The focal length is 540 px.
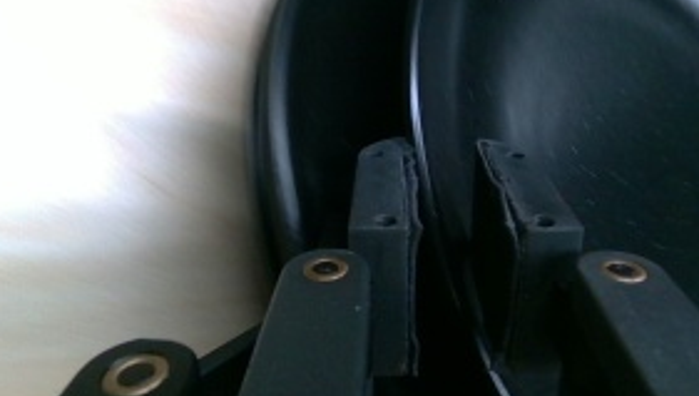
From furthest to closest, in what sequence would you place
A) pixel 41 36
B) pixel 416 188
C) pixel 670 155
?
pixel 670 155 > pixel 41 36 > pixel 416 188

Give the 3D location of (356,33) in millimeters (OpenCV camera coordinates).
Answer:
(2, -39, 126)

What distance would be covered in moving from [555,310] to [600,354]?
0.017 m

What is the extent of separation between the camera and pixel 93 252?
0.355ft

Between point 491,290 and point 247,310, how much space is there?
0.189 ft

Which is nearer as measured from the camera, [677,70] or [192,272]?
[192,272]

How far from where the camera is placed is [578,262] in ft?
0.228

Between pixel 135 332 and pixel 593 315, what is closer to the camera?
pixel 593 315

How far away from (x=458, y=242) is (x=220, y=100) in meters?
0.071

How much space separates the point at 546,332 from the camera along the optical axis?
0.078 m

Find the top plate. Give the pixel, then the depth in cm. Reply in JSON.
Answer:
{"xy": [638, 98], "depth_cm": 18.5}

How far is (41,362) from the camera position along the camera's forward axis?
9.8 cm

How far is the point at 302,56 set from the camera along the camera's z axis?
107 mm

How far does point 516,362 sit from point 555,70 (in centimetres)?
12.4

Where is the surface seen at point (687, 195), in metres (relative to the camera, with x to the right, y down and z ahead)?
(0.116, -0.001, 0.176)

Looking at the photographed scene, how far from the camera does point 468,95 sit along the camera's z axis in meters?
0.147

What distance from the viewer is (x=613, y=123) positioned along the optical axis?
178 mm

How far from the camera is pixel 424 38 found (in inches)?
5.16
